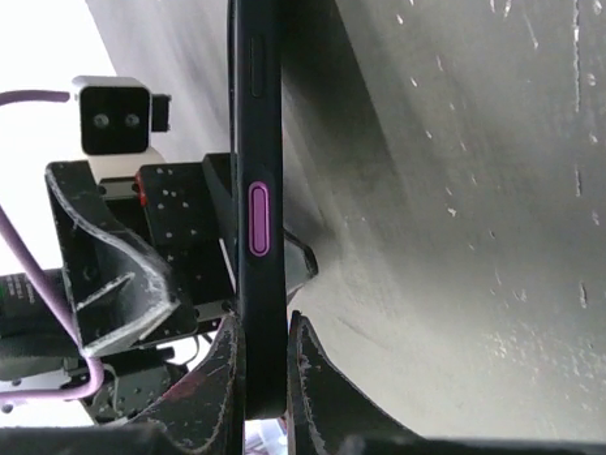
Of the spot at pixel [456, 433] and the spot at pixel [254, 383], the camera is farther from the spot at pixel [456, 433].
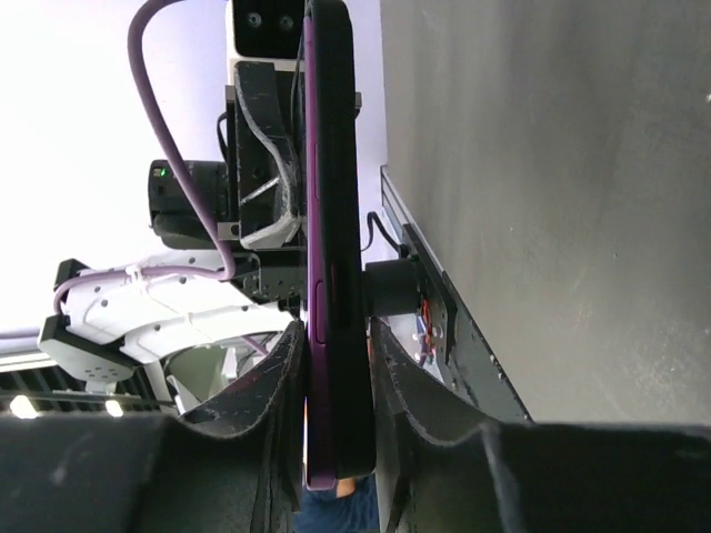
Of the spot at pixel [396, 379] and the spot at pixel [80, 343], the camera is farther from the spot at pixel [80, 343].
